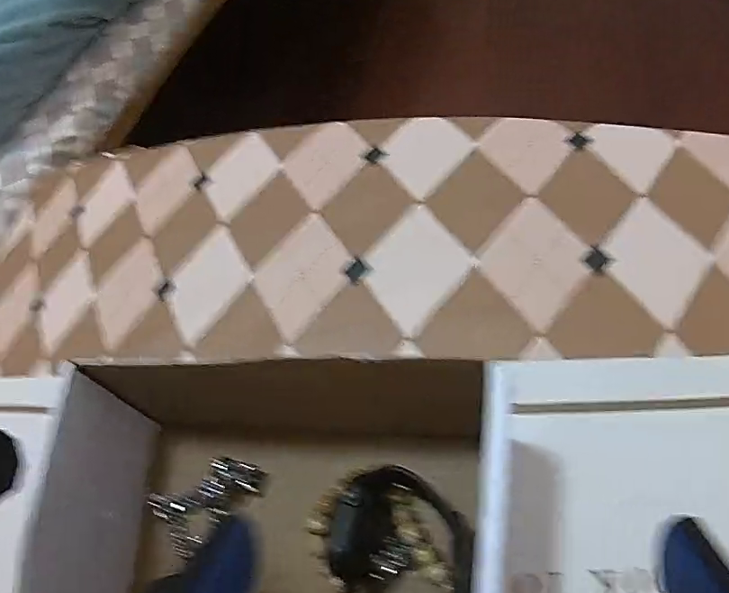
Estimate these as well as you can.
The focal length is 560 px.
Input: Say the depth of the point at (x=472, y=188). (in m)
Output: approx. 0.295m
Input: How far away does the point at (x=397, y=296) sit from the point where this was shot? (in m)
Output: approx. 0.271m
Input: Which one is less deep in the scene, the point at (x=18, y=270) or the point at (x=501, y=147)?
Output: the point at (x=501, y=147)
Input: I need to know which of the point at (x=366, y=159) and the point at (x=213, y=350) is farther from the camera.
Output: the point at (x=366, y=159)
